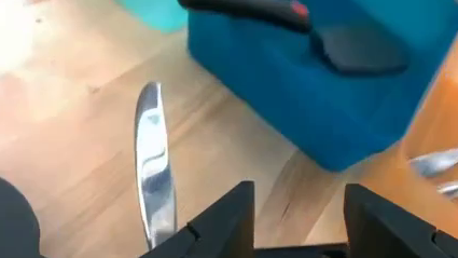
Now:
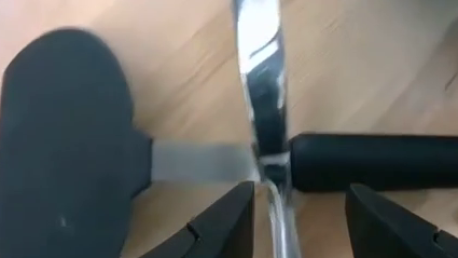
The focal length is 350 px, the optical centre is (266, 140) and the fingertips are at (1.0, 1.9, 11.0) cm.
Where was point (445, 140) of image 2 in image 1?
[291, 249]
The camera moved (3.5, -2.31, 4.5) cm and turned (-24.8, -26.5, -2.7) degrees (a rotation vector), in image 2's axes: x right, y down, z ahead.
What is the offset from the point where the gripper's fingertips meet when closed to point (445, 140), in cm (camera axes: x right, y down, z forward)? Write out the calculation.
Match in image 1: (291, 249)
Lens distortion: small
Corrected for the turn = (291, 249) rotated by (24.8, 26.5, 2.7) degrees = (468, 101)
Disparity in y = 101 − 140 = -39 px
Pixels from centre = 101 − 140 = -39 px
Depth = (focal length × move down − pixels from centre × move ahead) ÷ disparity = (350 × (-2.31) − (-39) × 4.5) ÷ (-39) = (-808.5 − (-175.5)) ÷ (-39) = -633 ÷ (-39) = 16.2 cm
Right of the camera = (x − centre x) × depth ÷ focal length = (445 − 266) × 16.2 ÷ 350 = 8.3 cm
Down from the camera = (y − centre y) × depth ÷ focal length = (140 − 140) × 16.2 ÷ 350 = 0.0 cm
From the fingertips = (right, down, depth) − fingertips = (8.3, 0.0, 16.2) − (1.0, 1.9, 11.0) = (7.3, -1.9, 5.2) cm
If I closed now, would that point be between the fingertips? no
